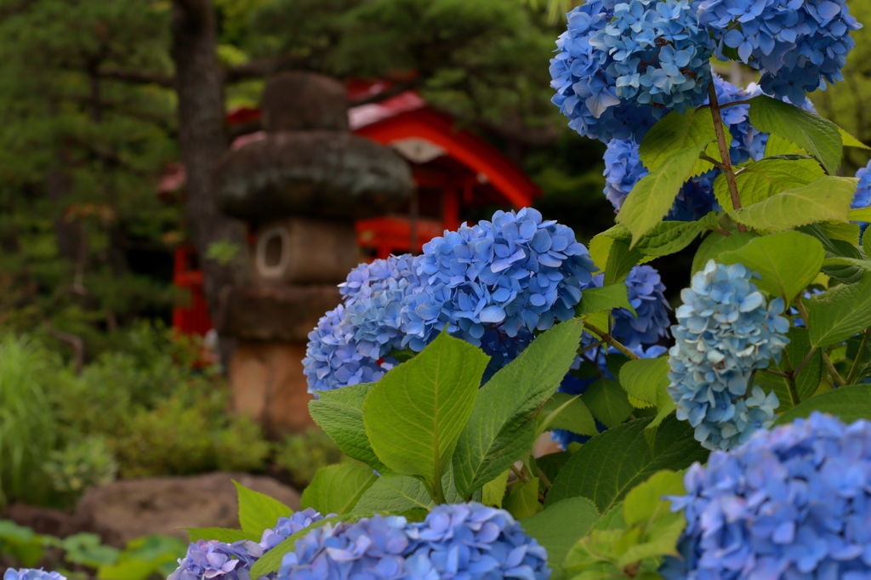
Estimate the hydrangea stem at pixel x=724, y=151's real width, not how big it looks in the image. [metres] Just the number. 0.006
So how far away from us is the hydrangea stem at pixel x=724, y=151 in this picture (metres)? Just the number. 0.875
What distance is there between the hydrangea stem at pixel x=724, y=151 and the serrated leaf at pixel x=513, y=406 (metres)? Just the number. 0.266
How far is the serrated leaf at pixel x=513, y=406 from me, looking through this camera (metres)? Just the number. 0.823
